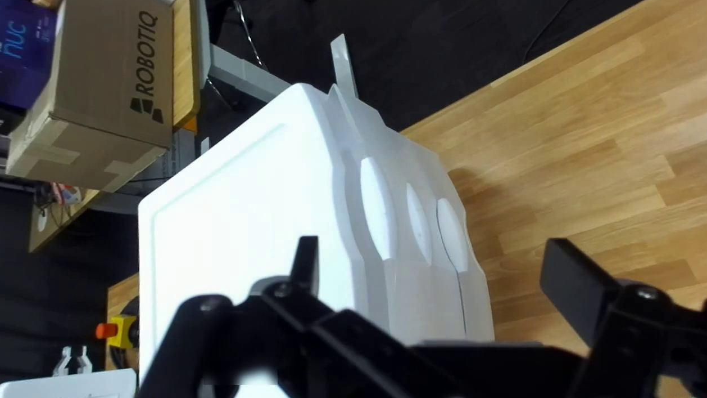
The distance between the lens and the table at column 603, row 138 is 19 in.
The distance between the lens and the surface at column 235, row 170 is 17 in.
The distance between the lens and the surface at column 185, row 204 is 19 in.
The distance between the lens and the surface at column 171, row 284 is 19 in.
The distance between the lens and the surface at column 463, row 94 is 58 in.
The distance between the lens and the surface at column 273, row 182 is 15 in.
